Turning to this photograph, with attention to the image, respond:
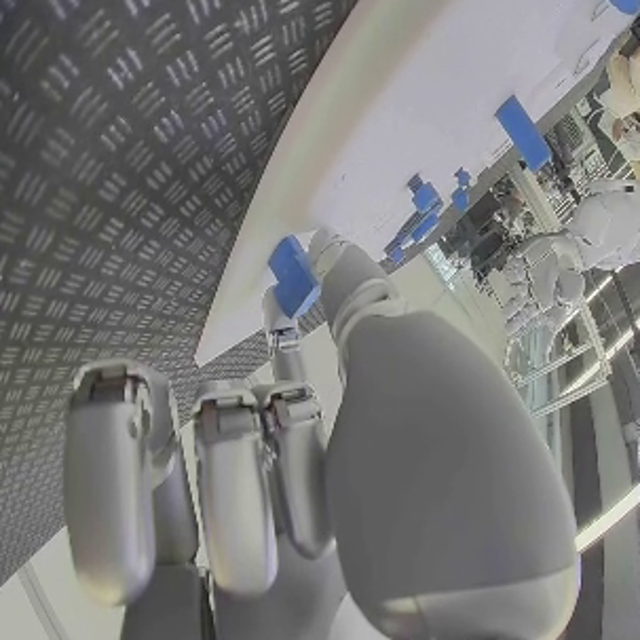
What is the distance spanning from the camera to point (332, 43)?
0.218 feet

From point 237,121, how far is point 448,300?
5.146ft

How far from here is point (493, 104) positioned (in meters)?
0.116

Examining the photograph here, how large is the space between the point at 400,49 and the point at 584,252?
1.551 ft

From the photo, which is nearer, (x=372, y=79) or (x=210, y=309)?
(x=372, y=79)

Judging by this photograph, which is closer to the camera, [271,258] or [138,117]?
[138,117]

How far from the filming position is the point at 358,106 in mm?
70

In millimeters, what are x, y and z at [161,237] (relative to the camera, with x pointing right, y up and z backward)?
(-51, 21, -84)

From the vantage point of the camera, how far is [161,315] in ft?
0.376

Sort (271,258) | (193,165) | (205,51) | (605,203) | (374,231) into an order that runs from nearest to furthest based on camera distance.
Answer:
(205,51) → (193,165) → (271,258) → (374,231) → (605,203)

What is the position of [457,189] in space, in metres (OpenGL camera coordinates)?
(0.176, 0.142, -0.334)

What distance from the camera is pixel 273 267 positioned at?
132 millimetres

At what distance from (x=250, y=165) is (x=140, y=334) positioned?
74 mm

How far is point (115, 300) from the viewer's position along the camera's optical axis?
0.086 m

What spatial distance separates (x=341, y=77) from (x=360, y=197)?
4.9 cm

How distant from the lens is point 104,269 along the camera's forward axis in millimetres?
73

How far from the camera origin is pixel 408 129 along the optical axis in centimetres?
9.2

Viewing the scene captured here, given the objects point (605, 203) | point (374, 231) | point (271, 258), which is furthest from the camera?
point (605, 203)

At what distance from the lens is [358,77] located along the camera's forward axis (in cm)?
6.7

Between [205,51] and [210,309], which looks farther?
[210,309]

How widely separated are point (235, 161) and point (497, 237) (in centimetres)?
228.2

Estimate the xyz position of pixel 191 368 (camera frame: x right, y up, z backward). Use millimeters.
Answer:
(-88, -25, -184)
